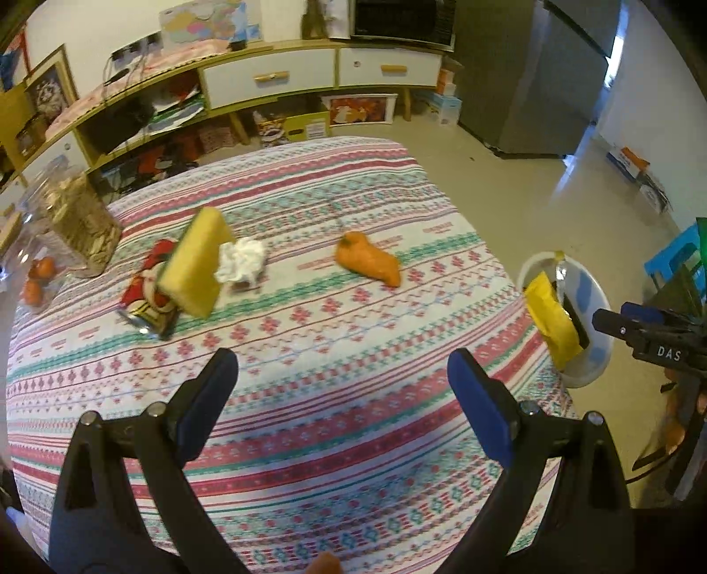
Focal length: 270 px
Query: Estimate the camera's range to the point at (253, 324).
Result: 22.4 centimetres
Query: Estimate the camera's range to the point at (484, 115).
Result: 96.2 centimetres
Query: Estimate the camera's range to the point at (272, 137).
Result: 86.9 centimetres
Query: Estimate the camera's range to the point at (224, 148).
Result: 95.1 centimetres
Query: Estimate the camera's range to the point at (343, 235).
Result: 28.0 centimetres
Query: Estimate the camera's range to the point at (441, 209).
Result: 31.3 centimetres
